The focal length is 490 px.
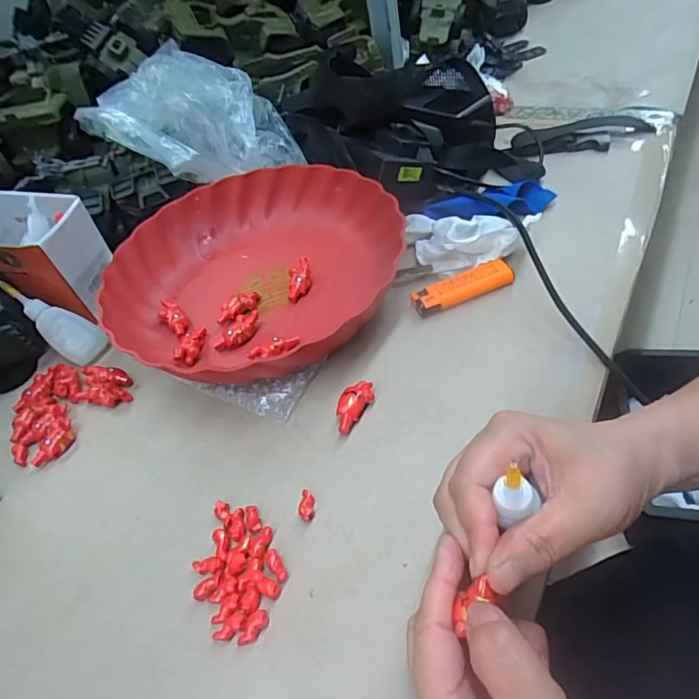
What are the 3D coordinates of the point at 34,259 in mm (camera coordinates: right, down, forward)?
(-254, -72, 398)

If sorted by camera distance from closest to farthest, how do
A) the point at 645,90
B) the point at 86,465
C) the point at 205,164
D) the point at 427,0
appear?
the point at 86,465 → the point at 205,164 → the point at 645,90 → the point at 427,0

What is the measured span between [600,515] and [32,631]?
30.8cm

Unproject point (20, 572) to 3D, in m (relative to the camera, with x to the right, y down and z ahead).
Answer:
(-0.202, 0.137, 0.301)

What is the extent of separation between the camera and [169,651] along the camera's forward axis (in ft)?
0.842

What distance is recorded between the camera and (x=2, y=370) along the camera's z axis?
0.413 m

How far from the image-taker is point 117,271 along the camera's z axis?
419 mm

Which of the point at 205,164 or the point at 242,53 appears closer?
the point at 205,164

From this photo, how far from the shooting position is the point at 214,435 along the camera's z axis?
0.348m

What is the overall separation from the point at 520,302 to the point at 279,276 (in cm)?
20.8

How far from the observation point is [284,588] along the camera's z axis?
267 millimetres

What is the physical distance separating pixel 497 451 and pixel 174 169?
413 mm

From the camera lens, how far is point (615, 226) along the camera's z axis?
0.423m

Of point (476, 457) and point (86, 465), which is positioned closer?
point (476, 457)

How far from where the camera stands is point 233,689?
0.783ft

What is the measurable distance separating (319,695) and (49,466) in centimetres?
24.7

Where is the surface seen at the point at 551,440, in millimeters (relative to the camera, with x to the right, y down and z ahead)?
(93, 42, 227)

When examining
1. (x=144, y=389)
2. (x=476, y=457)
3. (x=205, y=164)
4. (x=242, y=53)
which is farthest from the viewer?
(x=242, y=53)

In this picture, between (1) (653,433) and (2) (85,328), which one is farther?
(2) (85,328)

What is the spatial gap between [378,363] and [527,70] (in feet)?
1.975

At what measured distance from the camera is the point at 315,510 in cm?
29.6

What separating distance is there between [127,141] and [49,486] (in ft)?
1.097

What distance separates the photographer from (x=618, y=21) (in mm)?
779
